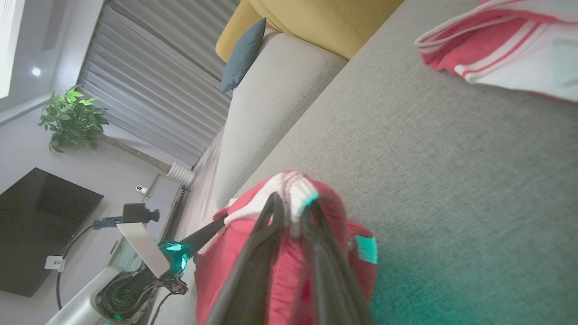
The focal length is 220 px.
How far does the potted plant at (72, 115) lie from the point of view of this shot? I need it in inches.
roughly 105.1 inches
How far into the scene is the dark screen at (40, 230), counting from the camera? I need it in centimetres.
roughly 195.3 centimetres
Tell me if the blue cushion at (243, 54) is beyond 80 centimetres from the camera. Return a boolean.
true
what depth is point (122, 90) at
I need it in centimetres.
roughly 334.2 centimetres
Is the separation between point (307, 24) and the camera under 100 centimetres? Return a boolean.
true
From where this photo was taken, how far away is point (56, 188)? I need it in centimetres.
roughly 228.9 centimetres
